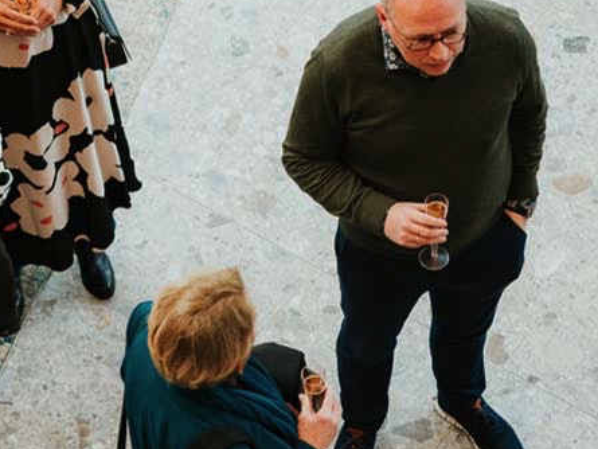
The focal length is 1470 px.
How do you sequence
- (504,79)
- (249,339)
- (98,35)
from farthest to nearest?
(98,35)
(504,79)
(249,339)

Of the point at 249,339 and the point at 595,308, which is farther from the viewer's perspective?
the point at 595,308

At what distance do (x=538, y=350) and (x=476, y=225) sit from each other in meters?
1.11

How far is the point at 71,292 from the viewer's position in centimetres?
455

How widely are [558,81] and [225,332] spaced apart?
2.78 metres

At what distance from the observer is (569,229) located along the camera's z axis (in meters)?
4.69

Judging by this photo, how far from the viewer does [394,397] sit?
4296 mm

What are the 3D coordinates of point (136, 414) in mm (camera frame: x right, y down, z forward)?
(-303, 355, 2739)

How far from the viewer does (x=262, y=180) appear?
483cm

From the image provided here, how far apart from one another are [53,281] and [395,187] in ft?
5.44

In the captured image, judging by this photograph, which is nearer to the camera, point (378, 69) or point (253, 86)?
point (378, 69)

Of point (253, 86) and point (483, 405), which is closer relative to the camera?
point (483, 405)

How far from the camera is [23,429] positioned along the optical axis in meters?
4.21

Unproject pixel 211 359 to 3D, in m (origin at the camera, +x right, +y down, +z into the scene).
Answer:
(-0.15, 0.24, 2.60)

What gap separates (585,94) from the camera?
5.05 m

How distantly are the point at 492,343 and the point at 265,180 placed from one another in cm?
94

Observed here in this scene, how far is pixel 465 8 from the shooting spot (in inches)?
118

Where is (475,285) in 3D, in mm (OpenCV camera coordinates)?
(435, 151, 3652)

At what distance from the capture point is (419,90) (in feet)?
10.2

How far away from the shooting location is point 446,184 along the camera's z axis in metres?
3.26

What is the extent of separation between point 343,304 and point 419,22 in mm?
1037

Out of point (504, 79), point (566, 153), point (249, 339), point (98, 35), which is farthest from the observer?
point (566, 153)

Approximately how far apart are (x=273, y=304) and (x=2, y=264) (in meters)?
1.05
